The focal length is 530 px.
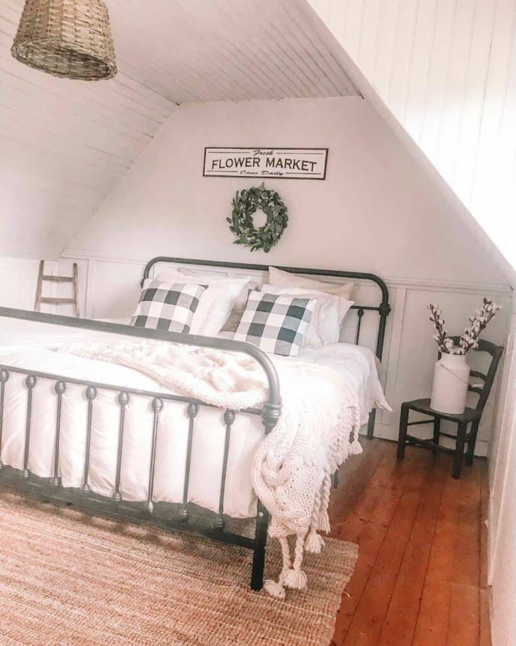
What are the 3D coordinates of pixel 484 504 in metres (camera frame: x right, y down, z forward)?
(1.08, 0.87, 2.55)

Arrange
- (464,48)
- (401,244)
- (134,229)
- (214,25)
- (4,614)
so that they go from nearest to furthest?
(4,614) → (464,48) → (214,25) → (401,244) → (134,229)

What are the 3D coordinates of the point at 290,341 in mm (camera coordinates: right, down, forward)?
(169, 97, 2797)

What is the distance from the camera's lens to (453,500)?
8.45 ft

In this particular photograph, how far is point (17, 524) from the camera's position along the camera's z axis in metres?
1.95

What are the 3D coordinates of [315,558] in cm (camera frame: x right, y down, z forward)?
(21, 84, 191)

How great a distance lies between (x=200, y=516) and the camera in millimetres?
2146

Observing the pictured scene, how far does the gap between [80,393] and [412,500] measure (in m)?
1.62

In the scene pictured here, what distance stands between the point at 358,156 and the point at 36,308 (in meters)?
2.58

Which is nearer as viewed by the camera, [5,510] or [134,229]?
[5,510]

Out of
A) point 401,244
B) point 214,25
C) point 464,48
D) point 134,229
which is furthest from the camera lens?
point 134,229

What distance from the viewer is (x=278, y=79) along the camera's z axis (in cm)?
324

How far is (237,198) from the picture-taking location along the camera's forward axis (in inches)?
146

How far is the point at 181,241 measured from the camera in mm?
3916

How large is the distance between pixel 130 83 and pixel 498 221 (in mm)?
2508

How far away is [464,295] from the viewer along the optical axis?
128 inches

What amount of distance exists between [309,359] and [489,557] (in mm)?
1143

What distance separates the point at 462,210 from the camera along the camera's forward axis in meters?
2.48

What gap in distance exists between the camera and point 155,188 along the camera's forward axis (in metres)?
3.98

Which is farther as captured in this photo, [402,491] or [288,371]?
[402,491]

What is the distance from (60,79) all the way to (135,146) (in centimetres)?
92

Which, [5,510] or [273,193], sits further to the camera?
[273,193]

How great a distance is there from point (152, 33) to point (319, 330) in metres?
1.79
